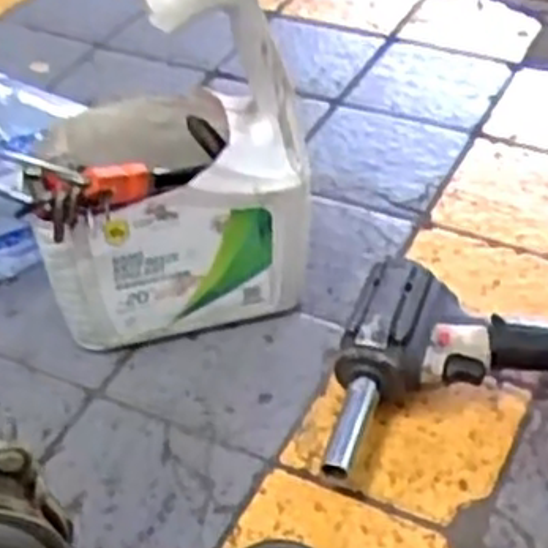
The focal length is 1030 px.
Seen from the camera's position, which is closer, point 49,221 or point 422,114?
point 49,221

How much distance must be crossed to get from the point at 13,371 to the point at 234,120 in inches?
10.87

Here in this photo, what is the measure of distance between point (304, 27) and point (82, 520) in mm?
767

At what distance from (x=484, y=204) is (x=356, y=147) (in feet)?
0.496

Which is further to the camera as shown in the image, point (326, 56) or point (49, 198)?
point (326, 56)

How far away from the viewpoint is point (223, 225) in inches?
31.39

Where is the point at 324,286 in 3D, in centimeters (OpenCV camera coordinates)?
(4.4, 1.1, 90.8)

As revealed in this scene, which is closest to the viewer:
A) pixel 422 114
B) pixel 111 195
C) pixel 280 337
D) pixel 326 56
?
pixel 111 195

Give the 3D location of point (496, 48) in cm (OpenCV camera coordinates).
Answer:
(25.8, -26.2, 120.5)

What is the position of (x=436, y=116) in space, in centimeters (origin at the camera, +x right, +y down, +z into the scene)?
(17.4, -16.9, 110.9)

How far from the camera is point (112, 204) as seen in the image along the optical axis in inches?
29.87

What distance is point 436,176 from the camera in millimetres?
1019

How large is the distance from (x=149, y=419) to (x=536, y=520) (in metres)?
0.296

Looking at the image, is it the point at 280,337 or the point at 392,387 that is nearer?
the point at 392,387

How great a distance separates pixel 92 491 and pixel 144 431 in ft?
0.217

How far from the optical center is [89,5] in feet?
4.514

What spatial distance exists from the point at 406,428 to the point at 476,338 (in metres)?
0.086

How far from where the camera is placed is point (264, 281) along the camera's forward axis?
2.800 feet

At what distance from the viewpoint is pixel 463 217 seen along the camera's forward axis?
0.973 m

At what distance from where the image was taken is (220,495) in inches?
29.20

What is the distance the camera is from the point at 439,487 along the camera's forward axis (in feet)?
2.420

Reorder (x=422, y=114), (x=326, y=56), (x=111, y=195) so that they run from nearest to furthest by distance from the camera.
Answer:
(x=111, y=195) < (x=422, y=114) < (x=326, y=56)

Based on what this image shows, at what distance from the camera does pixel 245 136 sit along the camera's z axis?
0.798 metres
